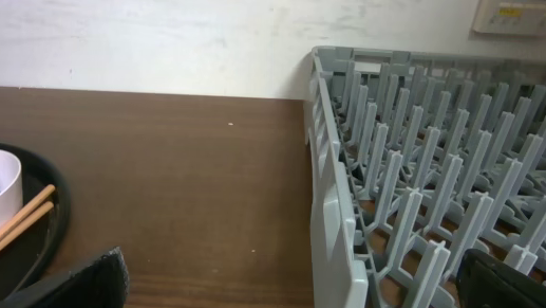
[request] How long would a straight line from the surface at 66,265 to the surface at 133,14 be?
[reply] 404 mm
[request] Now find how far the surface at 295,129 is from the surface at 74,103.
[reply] 365 mm
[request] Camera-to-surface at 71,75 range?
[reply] 605 mm
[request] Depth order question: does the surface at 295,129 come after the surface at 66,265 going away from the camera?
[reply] yes
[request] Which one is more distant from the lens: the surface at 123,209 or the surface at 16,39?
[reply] the surface at 16,39
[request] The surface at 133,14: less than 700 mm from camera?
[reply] yes
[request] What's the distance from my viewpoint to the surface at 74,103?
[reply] 569 mm
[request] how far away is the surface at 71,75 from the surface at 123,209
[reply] 366 mm
